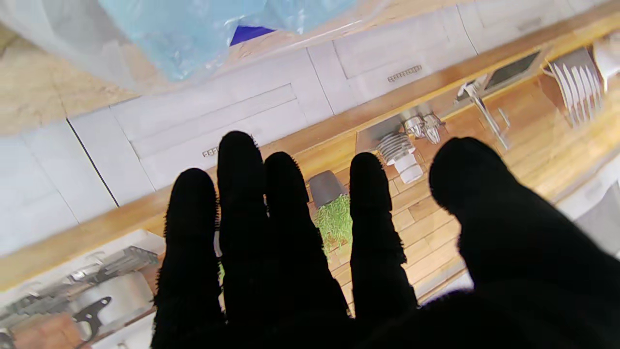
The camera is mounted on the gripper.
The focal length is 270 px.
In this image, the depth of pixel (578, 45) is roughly 616 mm.
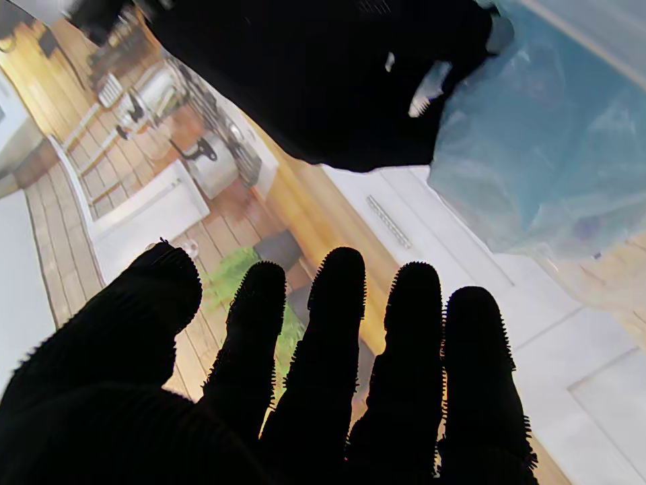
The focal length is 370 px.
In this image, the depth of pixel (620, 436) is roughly 327 mm.
